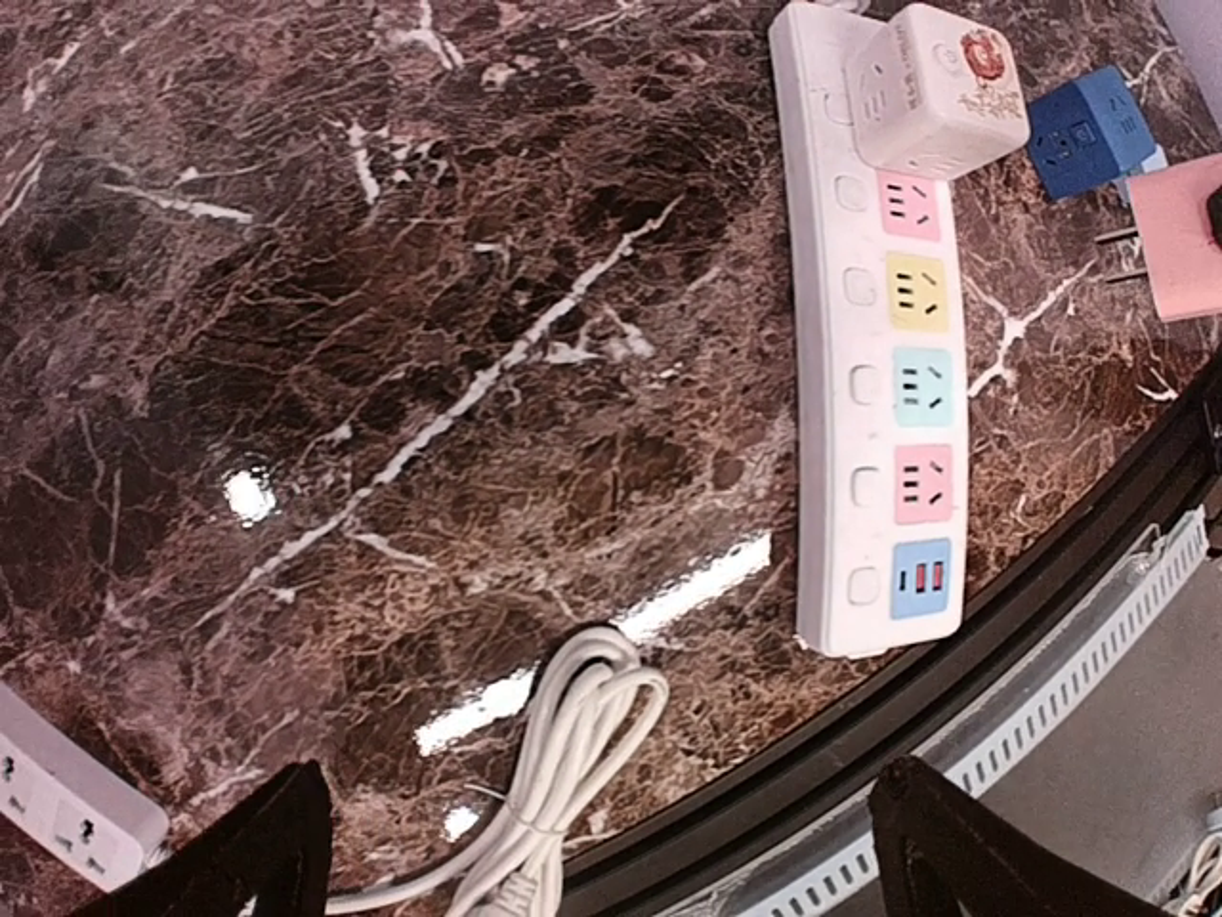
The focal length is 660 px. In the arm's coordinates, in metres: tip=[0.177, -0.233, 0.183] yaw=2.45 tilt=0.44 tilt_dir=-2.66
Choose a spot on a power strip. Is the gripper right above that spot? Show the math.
Power strip: at (871, 234)
Going straight down, the gripper lands at: (530, 588)
Error right in the picture ~ 0.144 m
Error up in the picture ~ 0.146 m
Picture right, in the arm's axes = (cos(yaw), sin(yaw)) = (cos(2.45), sin(2.45)) = (-0.770, 0.638)
Picture up, in the arm's axes = (-sin(yaw), cos(yaw)) = (-0.638, -0.770)
Move = error right * picture right + error up * picture up = 0.144 * (-0.770, 0.638) + 0.146 * (-0.638, -0.770) = (-0.204, -0.021) m
Target = tip + move = (0.177, -0.233) + (-0.204, -0.021) = (-0.027, -0.254) m
Distance to move = sqrt((-0.204)**2 + (-0.021)**2) = 0.205 m
Lined up (within 0.02 m)? 0.205 >= 0.02, so no
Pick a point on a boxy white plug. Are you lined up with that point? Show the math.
Boxy white plug: at (936, 96)
Going straight down, the gripper lands at: (530, 588)
Error right in the picture ~ 0.142 m
Error up in the picture ~ 0.184 m
Picture right, in the arm's axes = (cos(yaw), sin(yaw)) = (cos(2.45), sin(2.45)) = (-0.770, 0.638)
Picture up, in the arm's axes = (-sin(yaw), cos(yaw)) = (-0.638, -0.770)
Move = error right * picture right + error up * picture up = 0.142 * (-0.770, 0.638) + 0.184 * (-0.638, -0.770) = (-0.227, -0.051) m
Target = tip + move = (0.177, -0.233) + (-0.227, -0.051) = (-0.050, -0.284) m
Distance to move = sqrt((-0.227)**2 + (-0.051)**2) = 0.233 m
Lined up (within 0.02 m)? 0.233 >= 0.02, so no
